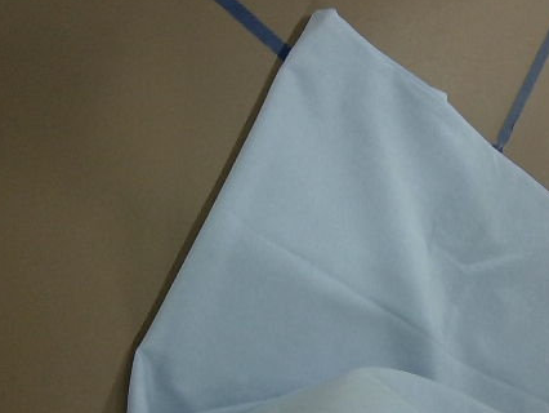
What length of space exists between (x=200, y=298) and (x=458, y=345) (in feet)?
0.575

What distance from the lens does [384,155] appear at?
0.370 m

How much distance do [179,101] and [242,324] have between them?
0.412 ft

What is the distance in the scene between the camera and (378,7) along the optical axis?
0.391 meters

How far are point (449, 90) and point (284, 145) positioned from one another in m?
0.133

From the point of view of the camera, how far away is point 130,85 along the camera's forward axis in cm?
32.0

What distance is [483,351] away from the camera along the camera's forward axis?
1.274 ft

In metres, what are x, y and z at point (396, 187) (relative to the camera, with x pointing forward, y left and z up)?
(0.371, -0.076, 0.012)

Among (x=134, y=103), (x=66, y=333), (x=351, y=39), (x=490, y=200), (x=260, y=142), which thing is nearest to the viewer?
(x=66, y=333)

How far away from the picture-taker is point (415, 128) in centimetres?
38.3

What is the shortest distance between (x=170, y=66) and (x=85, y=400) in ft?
0.583

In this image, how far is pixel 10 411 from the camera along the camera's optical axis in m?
0.277

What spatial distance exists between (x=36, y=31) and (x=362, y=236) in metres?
0.207

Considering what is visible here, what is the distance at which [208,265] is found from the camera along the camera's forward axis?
0.321 metres

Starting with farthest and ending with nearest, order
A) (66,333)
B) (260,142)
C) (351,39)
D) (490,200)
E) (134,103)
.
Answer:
1. (490,200)
2. (351,39)
3. (260,142)
4. (134,103)
5. (66,333)

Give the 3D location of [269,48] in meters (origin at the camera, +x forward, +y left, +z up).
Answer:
(0.355, 0.002, 0.092)

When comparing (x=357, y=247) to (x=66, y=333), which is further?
(x=357, y=247)

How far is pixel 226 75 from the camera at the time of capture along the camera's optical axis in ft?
1.123

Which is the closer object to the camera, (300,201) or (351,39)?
(300,201)

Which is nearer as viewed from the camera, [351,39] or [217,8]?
[217,8]

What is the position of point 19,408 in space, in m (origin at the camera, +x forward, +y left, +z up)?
(0.279, 0.118, -0.094)

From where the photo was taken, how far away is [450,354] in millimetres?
375

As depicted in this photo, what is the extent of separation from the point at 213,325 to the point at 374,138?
5.90 inches
